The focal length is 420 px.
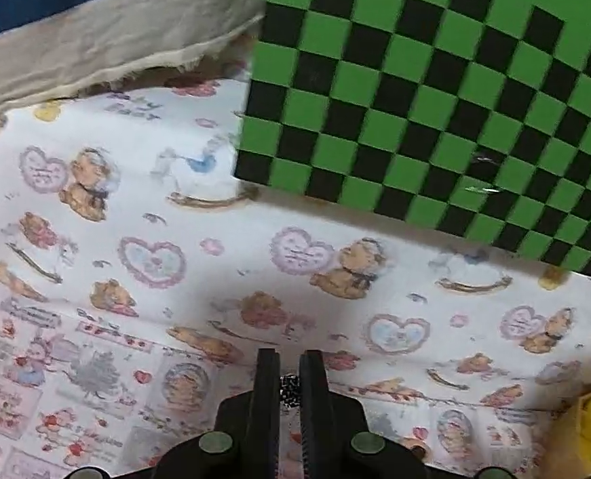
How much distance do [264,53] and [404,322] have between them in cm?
15.0

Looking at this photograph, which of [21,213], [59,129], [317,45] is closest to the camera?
[317,45]

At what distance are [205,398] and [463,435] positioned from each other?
16.8 cm

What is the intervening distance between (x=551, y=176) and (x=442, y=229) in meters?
0.048

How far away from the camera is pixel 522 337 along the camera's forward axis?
21.2 centimetres

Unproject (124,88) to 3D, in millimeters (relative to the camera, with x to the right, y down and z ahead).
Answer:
(-86, -78, 190)

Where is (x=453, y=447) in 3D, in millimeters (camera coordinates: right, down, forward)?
(102, 132, 229)

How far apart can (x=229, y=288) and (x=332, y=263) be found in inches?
2.06

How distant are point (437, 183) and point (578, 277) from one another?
11.9 centimetres

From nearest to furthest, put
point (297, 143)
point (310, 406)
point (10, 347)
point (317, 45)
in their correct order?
point (310, 406), point (317, 45), point (297, 143), point (10, 347)

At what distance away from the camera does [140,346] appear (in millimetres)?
240

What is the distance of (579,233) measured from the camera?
146 millimetres

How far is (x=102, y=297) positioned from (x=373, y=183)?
16.3 centimetres

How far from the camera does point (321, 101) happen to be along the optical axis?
5.06 inches

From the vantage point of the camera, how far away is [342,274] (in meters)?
0.194

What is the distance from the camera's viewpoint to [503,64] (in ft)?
0.367

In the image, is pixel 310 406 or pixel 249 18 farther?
pixel 249 18

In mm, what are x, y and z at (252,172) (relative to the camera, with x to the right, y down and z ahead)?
(-15, -24, 147)

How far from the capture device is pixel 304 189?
0.150m

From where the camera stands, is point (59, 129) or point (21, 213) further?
point (21, 213)

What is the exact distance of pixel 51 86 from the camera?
0.537ft

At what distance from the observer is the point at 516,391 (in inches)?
9.71

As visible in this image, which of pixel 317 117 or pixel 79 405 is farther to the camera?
pixel 79 405
